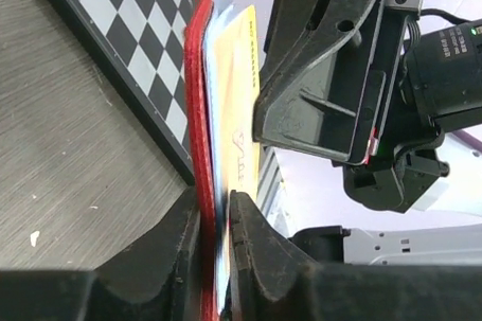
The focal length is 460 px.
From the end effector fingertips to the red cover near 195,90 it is 45 millimeters.
